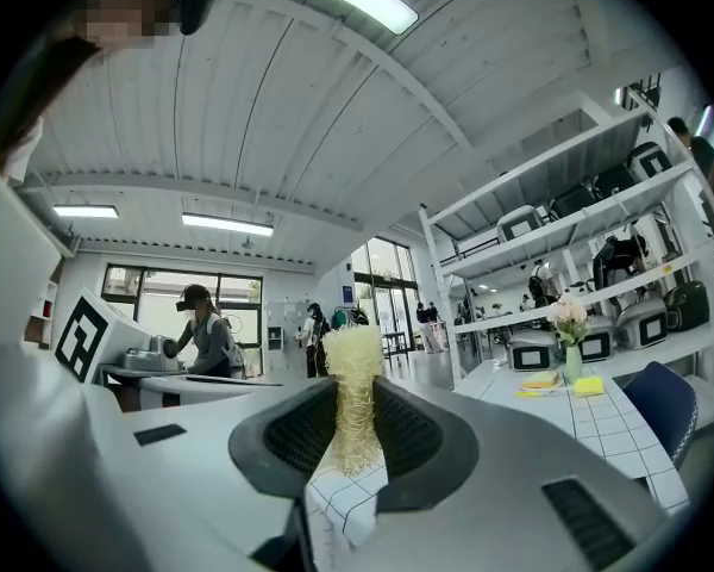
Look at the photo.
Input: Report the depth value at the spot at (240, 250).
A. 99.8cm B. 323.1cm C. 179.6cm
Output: B
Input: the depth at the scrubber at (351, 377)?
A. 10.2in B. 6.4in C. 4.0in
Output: C
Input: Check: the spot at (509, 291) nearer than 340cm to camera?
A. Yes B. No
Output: B
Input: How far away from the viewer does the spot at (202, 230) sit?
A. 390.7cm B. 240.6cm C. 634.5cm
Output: B
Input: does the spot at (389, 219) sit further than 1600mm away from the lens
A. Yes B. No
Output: A
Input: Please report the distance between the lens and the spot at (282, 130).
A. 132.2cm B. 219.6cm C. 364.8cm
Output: A
